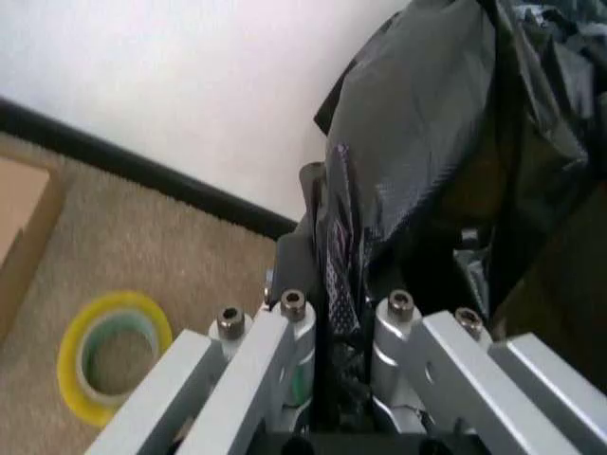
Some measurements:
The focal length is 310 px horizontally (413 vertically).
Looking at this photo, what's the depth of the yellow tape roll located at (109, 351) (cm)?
about 40.8 centimeters
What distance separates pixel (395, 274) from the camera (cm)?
about 10.1 centimeters
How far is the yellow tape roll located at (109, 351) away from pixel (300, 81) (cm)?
about 36.9 centimeters
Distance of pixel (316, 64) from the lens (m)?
about 0.375 meters
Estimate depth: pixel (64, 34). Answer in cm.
about 36.7 centimeters
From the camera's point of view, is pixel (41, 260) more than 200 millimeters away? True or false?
true
